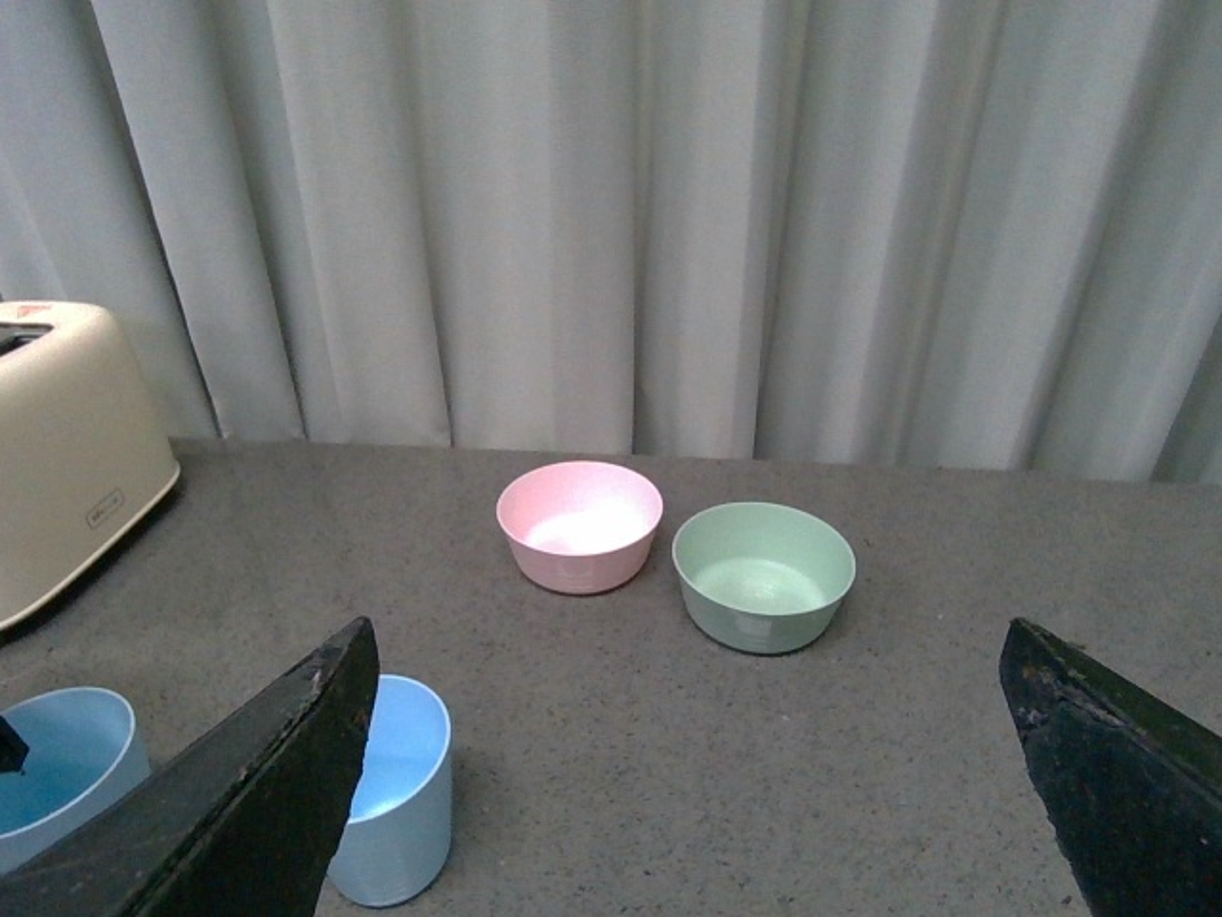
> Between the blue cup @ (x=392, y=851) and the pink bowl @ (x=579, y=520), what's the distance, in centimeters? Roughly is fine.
Just about 32 cm.
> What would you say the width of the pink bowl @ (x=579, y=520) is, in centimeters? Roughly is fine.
11 cm wide.
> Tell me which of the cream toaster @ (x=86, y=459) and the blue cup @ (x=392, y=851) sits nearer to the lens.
Looks like the blue cup.
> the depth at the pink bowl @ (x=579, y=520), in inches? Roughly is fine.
That's 24 in.
